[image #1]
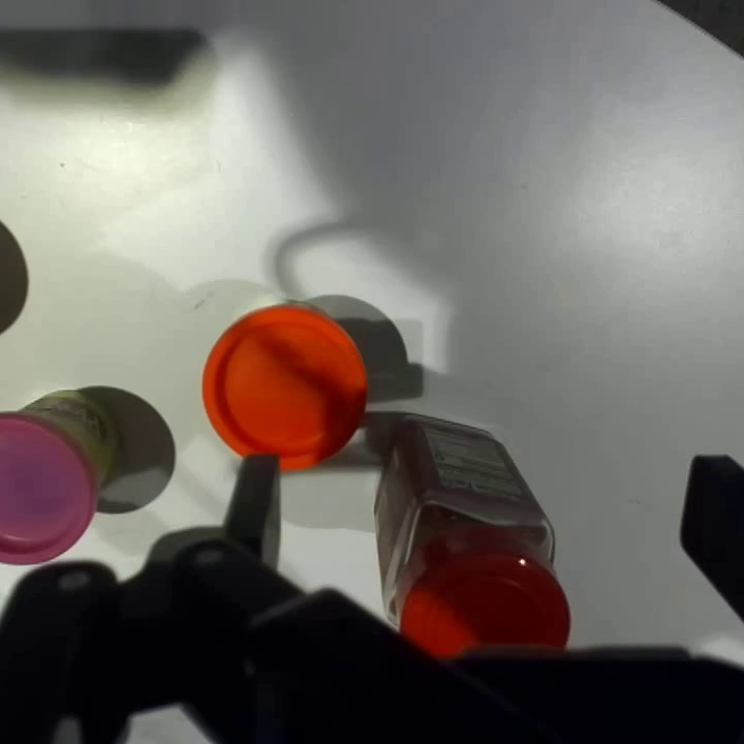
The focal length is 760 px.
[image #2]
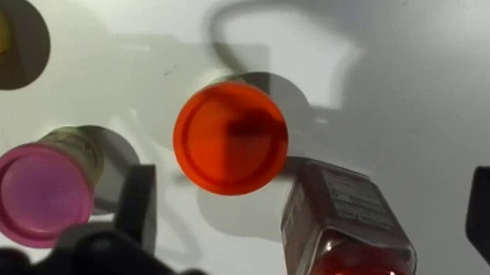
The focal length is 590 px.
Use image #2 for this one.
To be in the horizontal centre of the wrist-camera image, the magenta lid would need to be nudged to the right.
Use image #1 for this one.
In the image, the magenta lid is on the left.
